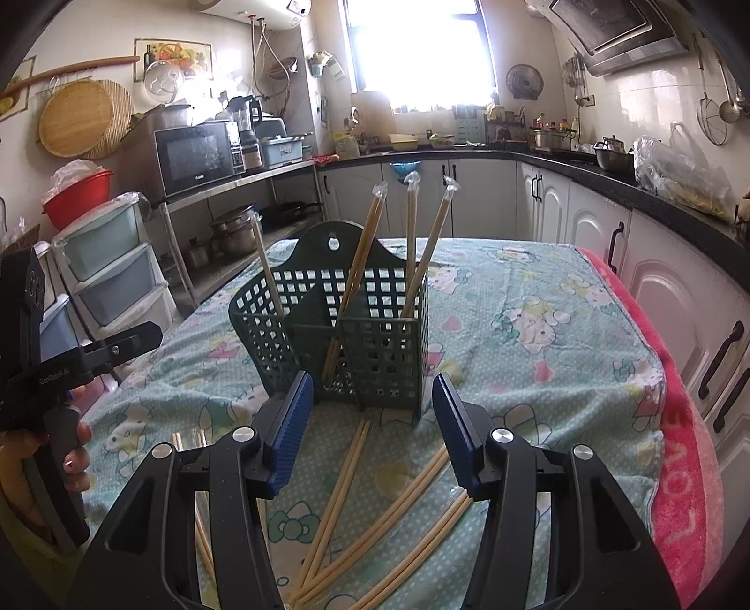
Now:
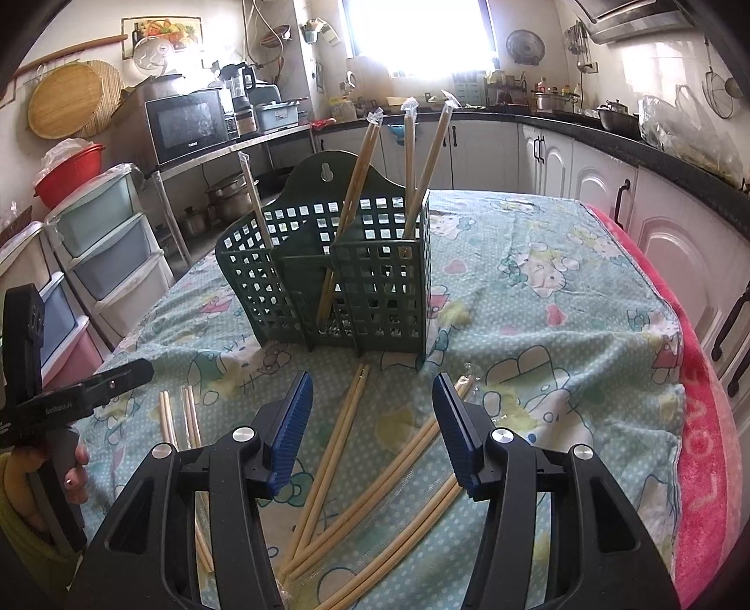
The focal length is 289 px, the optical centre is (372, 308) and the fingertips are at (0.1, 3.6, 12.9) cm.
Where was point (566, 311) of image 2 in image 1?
[553, 367]
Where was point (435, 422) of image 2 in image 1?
[428, 473]
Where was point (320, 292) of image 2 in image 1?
[326, 355]
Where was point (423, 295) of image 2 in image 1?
[420, 364]
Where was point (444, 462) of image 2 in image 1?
[434, 508]
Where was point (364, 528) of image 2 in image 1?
[364, 562]
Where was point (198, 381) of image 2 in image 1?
[209, 426]
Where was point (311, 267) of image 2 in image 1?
[319, 333]
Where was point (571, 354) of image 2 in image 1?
[554, 410]
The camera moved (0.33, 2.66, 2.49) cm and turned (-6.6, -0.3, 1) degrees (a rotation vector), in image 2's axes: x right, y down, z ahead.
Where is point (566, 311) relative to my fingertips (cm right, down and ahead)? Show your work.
Match in image 1: (553, 367)
Lens distortion: too large to triangulate
Depth: about 24.6 cm
Right of the camera: about 19.8 cm
Down from the camera: about 0.3 cm
Offset = (right, down, depth) - fingertips = (19.8, 0.3, 24.6) - (0.1, 3.6, 12.9) = (19.7, -3.3, 11.7) cm
Between the fingers? no
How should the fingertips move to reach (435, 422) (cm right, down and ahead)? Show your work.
Match in image 1: (428, 473)
Lens distortion: too large to triangulate
Depth: about 18.7 cm
Right of the camera: about 4.4 cm
Down from the camera: about 8.0 cm
Offset = (right, down, depth) - fingertips = (4.4, 8.0, 18.7) - (0.1, 3.6, 12.9) = (4.3, 4.4, 5.8) cm
Between the fingers? no
